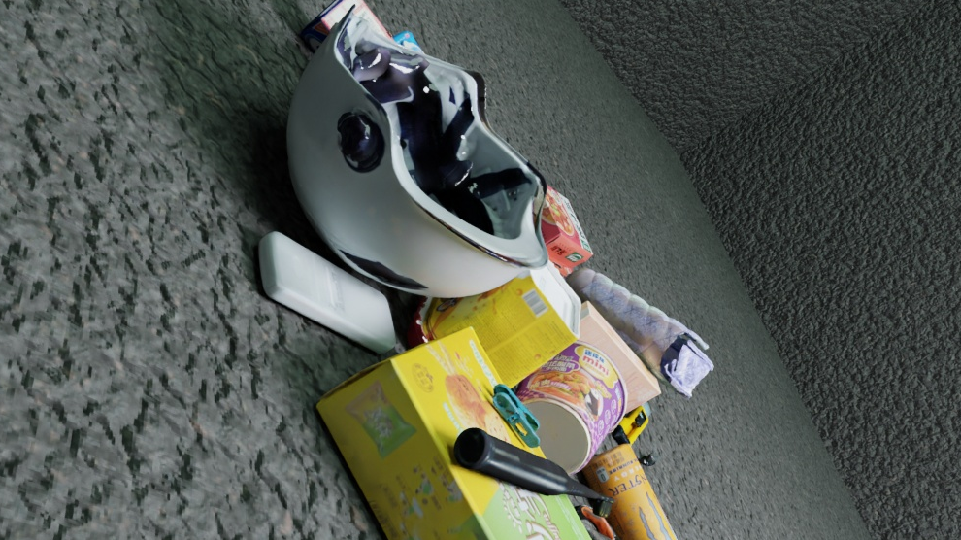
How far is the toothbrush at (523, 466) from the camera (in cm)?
64.6
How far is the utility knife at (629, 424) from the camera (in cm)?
117.3
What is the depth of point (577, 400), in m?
0.79
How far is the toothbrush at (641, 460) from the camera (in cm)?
106.9
